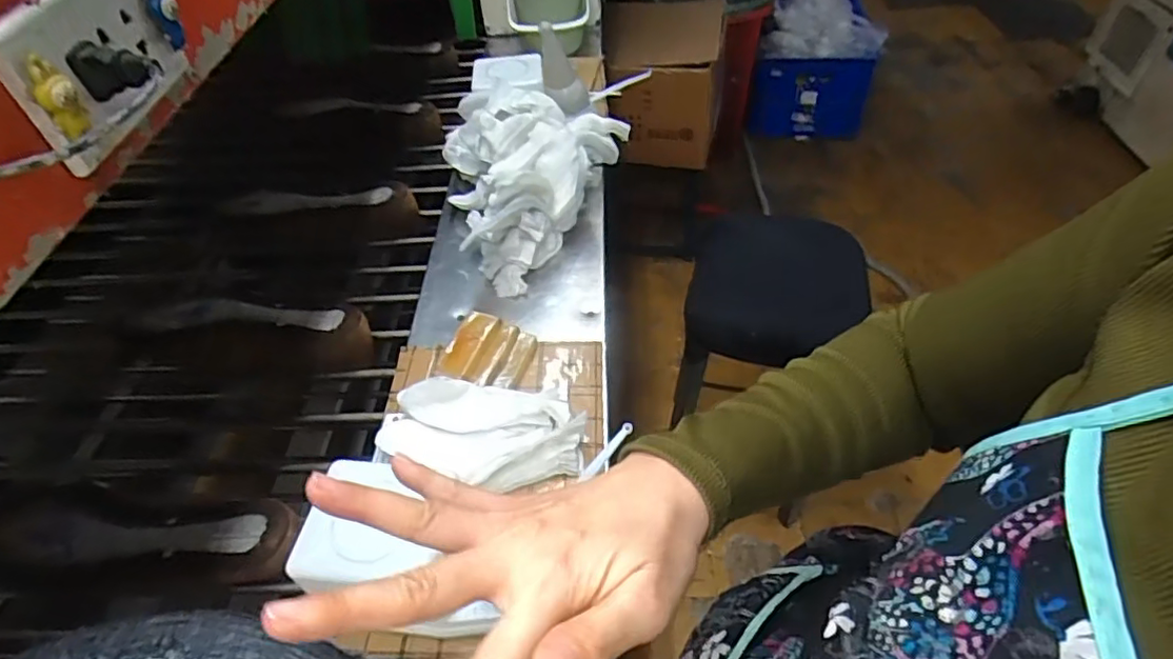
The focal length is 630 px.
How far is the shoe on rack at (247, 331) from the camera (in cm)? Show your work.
Opposite edges: (122, 328), (370, 333)
Real size ≈ 30.2 cm
Size in the image = √((370 − 122)² + (333 − 328)²) = 248 px
Distance from the camera = focal length × real size ÷ size in the image = 630 × 30.2 ÷ 248 = 76.7 cm
